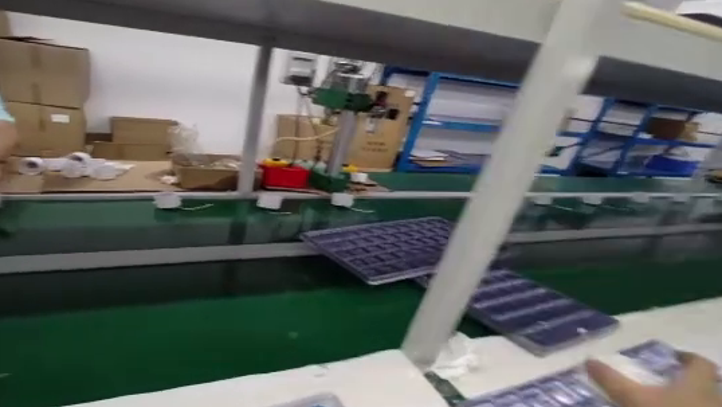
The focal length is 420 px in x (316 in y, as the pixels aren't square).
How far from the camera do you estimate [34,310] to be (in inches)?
31.78

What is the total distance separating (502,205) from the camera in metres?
0.42

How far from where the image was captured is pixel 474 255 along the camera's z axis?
1.453 feet

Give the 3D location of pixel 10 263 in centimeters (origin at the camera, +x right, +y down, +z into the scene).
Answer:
(-73.6, 16.8, 76.2)

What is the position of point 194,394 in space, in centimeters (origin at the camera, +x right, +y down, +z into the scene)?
(-15.9, 24.4, 37.6)

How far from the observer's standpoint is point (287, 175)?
110.6 centimetres

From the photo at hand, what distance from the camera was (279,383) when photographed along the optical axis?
42.1 cm

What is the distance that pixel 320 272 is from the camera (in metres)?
0.73

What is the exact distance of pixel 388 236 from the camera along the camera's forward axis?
0.87 meters

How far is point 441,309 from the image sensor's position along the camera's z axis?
1.550ft

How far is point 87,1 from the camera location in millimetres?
657

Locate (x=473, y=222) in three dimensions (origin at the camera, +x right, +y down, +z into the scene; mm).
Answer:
(103, 25, 434)
